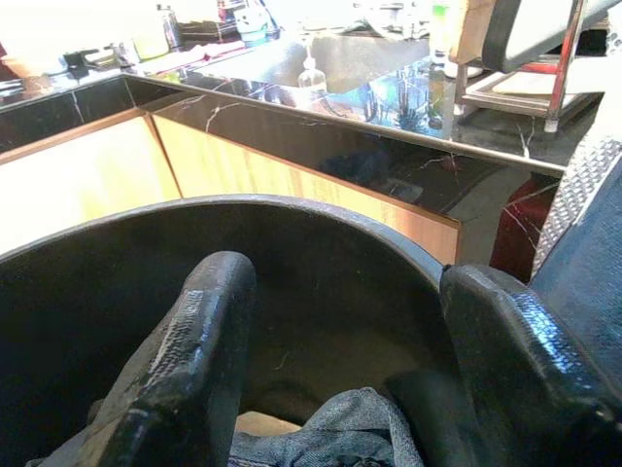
**What depth does the camera see point x=81, y=188 at, in metres? Return JSON.**
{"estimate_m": 1.185}

**Can you tell how far point x=490, y=355 is from the camera, in metres? Return JSON.**
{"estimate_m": 0.076}

**Roughly how far is point x=490, y=355 from point x=81, y=188 in the actual scene, in metres? Return JSON.**
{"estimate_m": 1.341}

**Which of point x=369, y=399 and point x=241, y=303 is the camera farther from? Return JSON.**
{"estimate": "point x=369, y=399"}

**At what distance from the camera does point x=110, y=198 appear, in metres? Return JSON.**
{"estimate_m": 1.250}

**Which is farther from the spot the photo was taken from, point x=552, y=328 or point x=259, y=21? Return JSON.**
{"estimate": "point x=259, y=21"}

